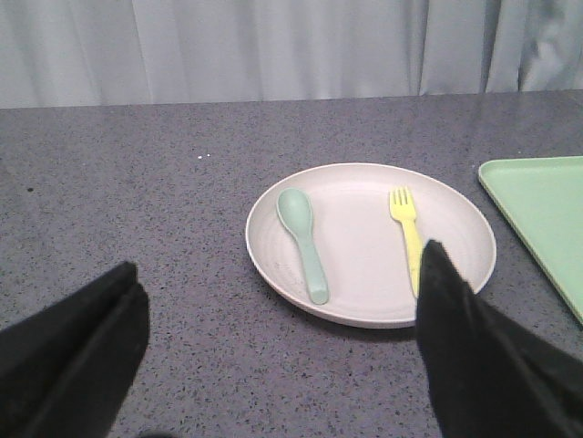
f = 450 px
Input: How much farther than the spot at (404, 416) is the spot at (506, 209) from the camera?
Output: Depth difference is 16.1 cm.
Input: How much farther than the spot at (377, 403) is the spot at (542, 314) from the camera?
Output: Depth difference is 5.8 cm.
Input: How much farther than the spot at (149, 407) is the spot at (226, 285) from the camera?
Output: Depth difference is 9.2 cm.
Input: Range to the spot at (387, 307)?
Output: The spot at (387, 307) sits about 37.1 cm away.
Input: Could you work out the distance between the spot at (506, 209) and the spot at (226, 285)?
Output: About 29.1 cm, straight-line.
